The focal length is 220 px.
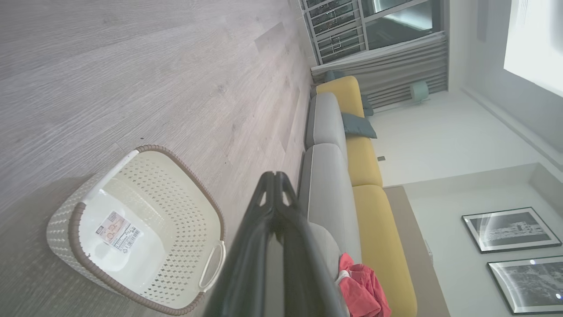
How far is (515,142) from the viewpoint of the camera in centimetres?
264.0

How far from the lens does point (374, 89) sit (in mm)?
4215

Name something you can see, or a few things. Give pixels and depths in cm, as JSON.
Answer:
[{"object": "basket", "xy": [175, 194], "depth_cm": 51.0}, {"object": "clothing", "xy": [362, 288], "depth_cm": 62.2}]

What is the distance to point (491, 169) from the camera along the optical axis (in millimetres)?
2413

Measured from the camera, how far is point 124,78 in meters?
0.543

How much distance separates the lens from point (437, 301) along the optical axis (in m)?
1.584

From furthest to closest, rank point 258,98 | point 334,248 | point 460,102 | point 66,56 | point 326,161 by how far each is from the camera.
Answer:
point 460,102 > point 326,161 > point 258,98 > point 334,248 > point 66,56

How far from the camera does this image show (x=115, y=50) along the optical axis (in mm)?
532

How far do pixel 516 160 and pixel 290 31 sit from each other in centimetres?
325.0

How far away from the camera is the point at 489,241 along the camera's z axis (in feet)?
6.997

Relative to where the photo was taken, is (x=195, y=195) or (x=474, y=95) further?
(x=474, y=95)

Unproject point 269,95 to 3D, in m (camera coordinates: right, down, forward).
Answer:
(-0.072, -0.410, 1.570)

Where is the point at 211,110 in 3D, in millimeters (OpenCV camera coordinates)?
(-272, -164, 864)

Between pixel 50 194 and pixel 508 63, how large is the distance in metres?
4.659

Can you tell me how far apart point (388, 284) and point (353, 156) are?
1.488m

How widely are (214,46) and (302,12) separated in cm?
340.4

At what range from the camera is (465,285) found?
6.292 ft

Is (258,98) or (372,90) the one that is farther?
(372,90)
